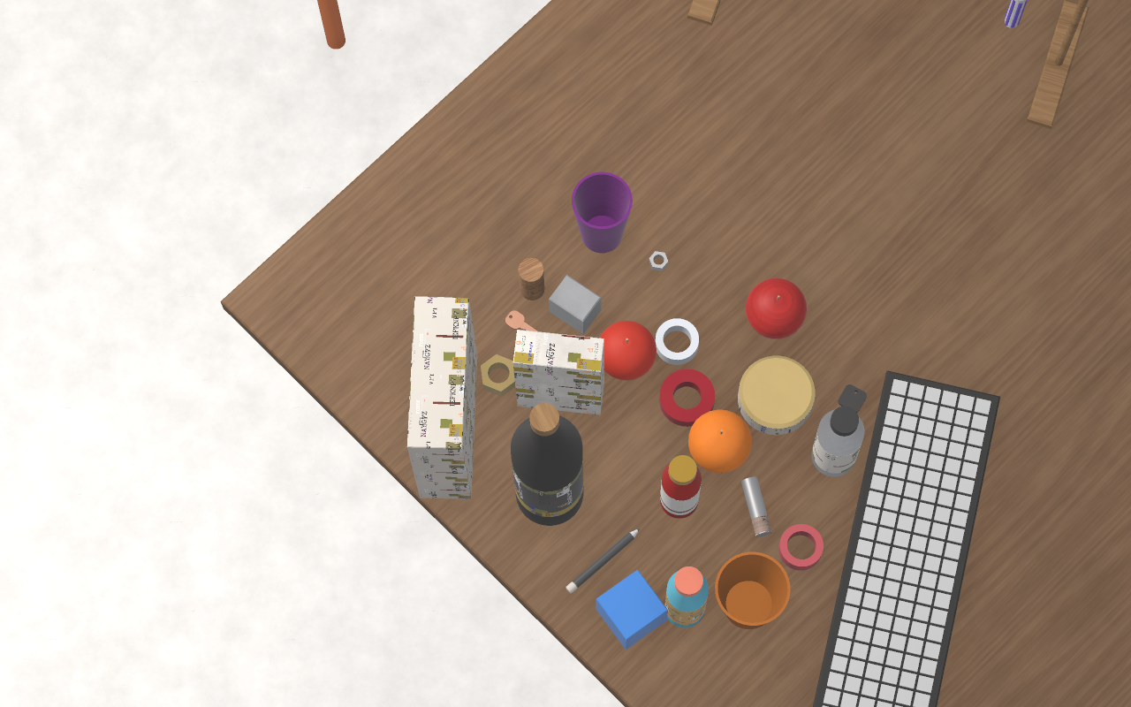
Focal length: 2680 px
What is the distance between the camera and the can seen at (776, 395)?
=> approximately 2.99 m
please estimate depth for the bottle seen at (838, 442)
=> approximately 2.89 m
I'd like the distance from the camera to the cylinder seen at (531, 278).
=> approximately 3.01 m
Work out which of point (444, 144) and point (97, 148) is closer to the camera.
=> point (444, 144)
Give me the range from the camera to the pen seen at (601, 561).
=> approximately 2.96 m
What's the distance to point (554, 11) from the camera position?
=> approximately 3.18 m
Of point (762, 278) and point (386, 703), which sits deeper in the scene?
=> point (386, 703)
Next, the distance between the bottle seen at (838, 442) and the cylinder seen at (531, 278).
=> approximately 0.39 m
